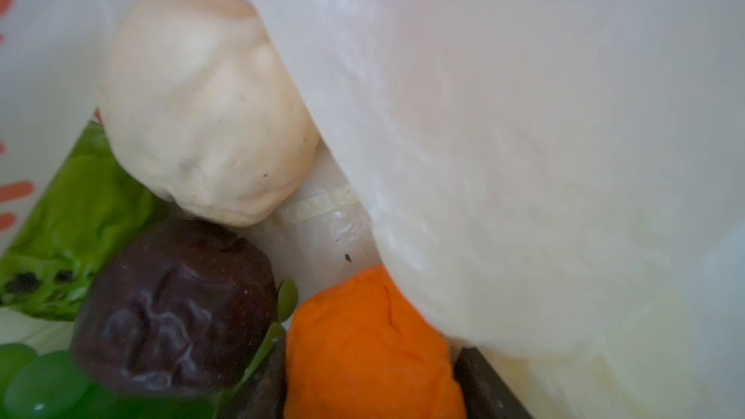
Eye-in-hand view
In photo terms, if a rope tied to the dark mangosteen is pulled rightwards, does the dark mangosteen move away from the centre or toward the centre?
Answer: toward the centre
Turn the picture a full 360 degrees. Is the pale pear now to the right or left of the bumpy green fruit near (x=48, y=386)?
Answer: right
If someone wants the gripper to back off from the dark mangosteen, which way, right or left, should they move it in the camera's view?
Answer: right
If the pale pear were nudged slightly to the left from the camera's view, would the pale pear and the bumpy green fruit near (x=48, y=386) end up further apart or closer together?
Answer: closer together
